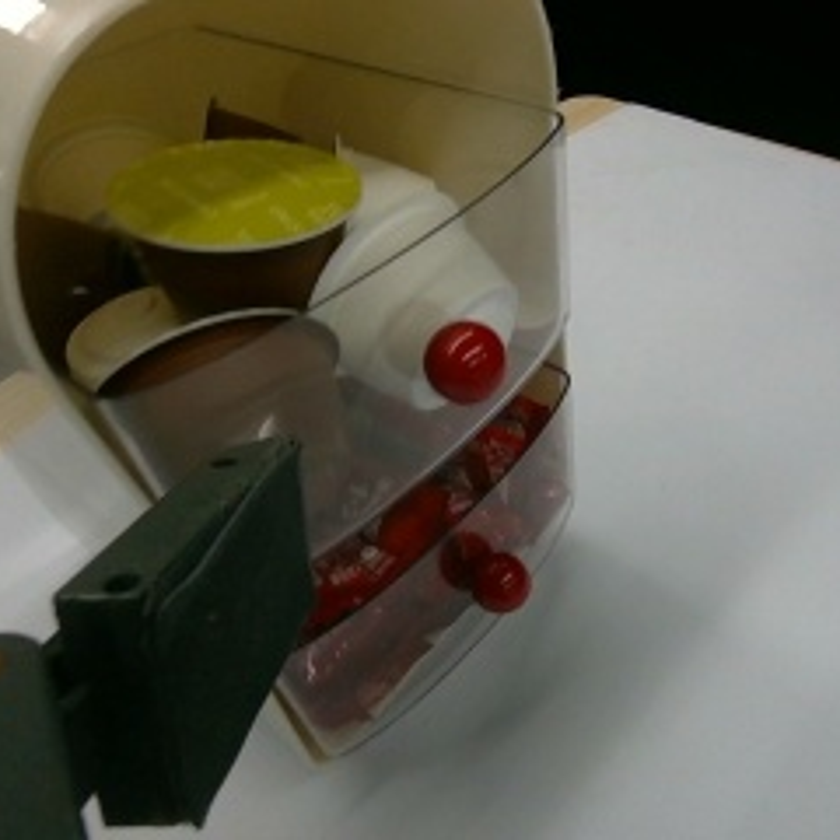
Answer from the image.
**Question:** Sweeping sideways from the photo's centre, which direction gets you to the edge without ever passing the yellow lid, right or left?
A) right
B) left
**Answer:** A

**Question:** The yellow lid would fall on which page of a book spread, left or right, if the image is printed as-is?
A) left
B) right
**Answer:** A

